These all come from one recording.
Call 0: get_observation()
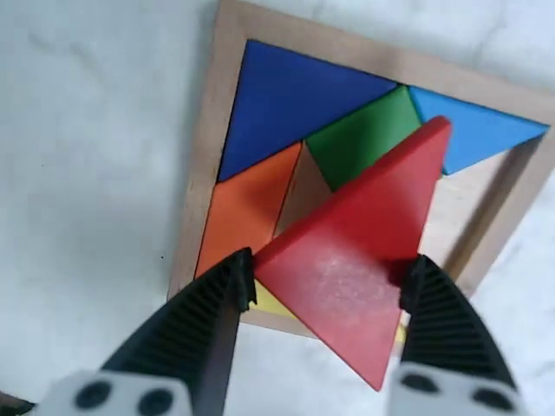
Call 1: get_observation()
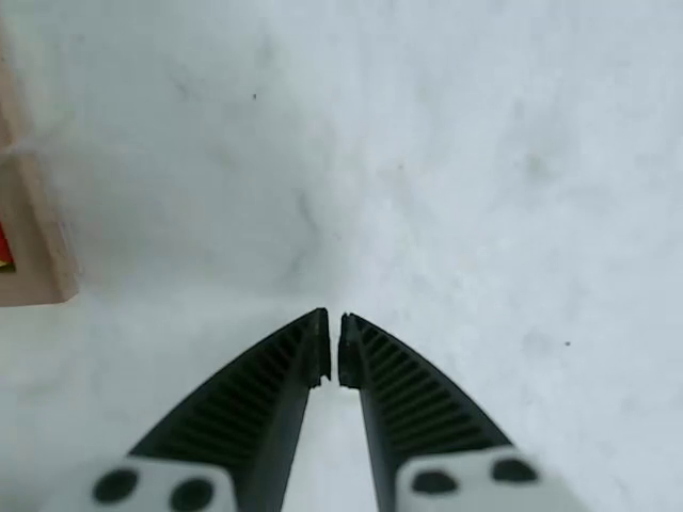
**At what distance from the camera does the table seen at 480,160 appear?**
Estimated at 121 millimeters.

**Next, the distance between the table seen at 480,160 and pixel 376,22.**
I'd say 41 millimeters.

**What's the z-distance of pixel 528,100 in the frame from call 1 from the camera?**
Estimated at 116 millimeters.

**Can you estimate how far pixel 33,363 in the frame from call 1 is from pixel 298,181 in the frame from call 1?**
I get 101 millimeters.

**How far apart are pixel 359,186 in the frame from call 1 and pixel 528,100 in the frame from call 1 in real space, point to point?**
~45 millimeters

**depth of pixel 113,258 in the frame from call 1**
Approximately 135 millimeters.

